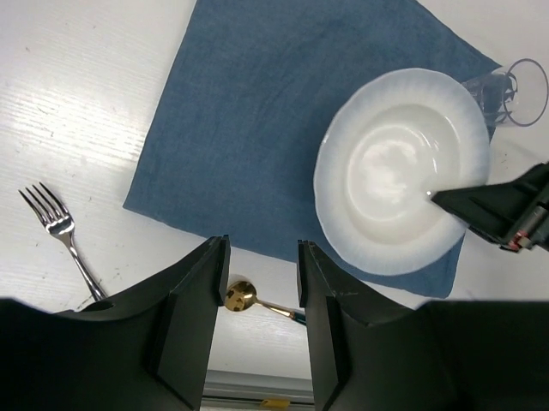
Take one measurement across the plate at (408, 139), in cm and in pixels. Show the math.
True size ≈ 20.0 cm
Edges: (358, 267), (442, 74)
Size in pixels = √((442 − 358)² + (267 − 74)²) = 210 px
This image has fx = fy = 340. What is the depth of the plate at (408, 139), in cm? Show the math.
Distance = focal length × true size / size in pixels = 340 × 20.0 / 210 = 32.4 cm
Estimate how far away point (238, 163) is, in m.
0.39
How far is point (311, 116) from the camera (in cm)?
41.6
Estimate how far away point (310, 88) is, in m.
0.41
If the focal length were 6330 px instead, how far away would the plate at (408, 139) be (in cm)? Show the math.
Distance = focal length × true size / size in pixels = 6330 × 20.0 / 210 = 602.9 cm
